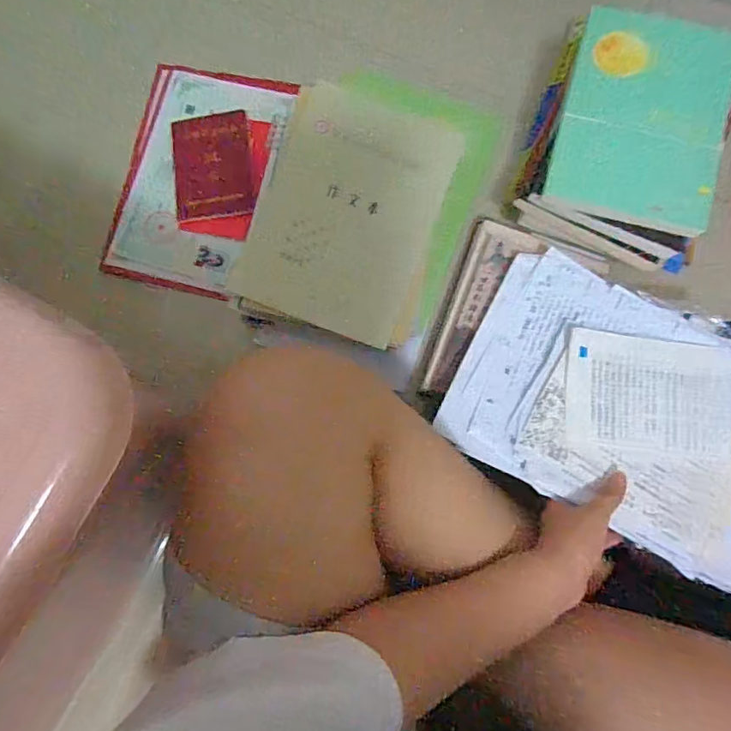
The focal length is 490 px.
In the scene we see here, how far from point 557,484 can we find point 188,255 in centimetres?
46.4

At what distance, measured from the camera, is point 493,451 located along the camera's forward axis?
0.43m

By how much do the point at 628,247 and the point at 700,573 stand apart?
0.974 ft

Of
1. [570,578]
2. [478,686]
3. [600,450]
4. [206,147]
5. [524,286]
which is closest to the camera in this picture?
[478,686]

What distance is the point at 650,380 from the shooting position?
458 millimetres

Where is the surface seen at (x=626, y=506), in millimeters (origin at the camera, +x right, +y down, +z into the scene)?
(225, 121, 426)

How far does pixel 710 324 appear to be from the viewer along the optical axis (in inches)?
19.12

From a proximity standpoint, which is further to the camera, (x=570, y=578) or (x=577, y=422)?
(x=577, y=422)

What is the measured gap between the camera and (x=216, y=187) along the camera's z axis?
1.908 feet

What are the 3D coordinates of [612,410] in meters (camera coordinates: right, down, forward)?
(0.225, 0.041, 0.451)

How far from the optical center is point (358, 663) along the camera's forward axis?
0.31 metres

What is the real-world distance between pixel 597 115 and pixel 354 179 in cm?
23.9

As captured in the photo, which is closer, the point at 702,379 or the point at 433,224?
the point at 702,379

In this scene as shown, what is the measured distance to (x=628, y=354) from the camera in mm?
461

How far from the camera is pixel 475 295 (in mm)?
505

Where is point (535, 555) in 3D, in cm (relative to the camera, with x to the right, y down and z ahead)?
(13.5, 15.2, 39.4)

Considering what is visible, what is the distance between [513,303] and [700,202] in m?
0.19

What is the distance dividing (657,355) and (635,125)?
0.21 meters

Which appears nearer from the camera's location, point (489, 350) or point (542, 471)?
point (542, 471)

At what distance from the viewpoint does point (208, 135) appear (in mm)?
579

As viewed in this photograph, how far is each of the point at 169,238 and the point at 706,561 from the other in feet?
2.05

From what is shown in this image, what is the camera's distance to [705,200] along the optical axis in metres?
0.46

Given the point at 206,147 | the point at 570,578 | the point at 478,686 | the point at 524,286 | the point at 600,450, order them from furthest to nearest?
the point at 206,147
the point at 524,286
the point at 600,450
the point at 570,578
the point at 478,686
